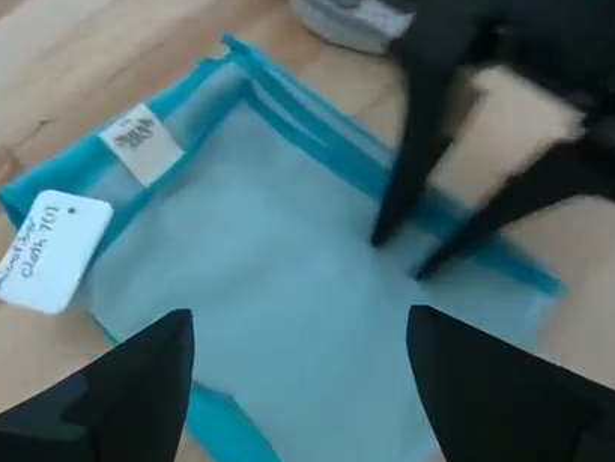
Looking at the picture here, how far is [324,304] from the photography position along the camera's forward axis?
0.213 metres

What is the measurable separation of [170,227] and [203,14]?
149 mm

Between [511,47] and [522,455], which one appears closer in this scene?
[522,455]

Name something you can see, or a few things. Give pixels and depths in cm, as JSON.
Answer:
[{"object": "teal towel", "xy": [218, 419], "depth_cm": 18.7}]

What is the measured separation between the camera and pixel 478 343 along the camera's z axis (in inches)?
3.41

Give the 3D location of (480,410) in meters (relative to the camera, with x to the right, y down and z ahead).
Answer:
(0.027, 0.028, 0.080)

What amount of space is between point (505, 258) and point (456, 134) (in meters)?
0.064

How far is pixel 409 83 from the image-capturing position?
168 mm

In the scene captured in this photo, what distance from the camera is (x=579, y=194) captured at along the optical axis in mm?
161

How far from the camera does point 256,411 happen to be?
192 millimetres

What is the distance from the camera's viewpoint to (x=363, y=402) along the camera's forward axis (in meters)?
0.197

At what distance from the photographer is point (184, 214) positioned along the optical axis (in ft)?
0.746

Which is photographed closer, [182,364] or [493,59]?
[182,364]

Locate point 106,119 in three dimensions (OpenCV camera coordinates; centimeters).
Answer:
(-11.1, -6.1, 25.7)

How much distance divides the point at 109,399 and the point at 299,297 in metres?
0.154

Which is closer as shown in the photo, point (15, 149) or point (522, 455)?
point (522, 455)

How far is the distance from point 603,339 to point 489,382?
0.165 m

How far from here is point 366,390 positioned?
199mm
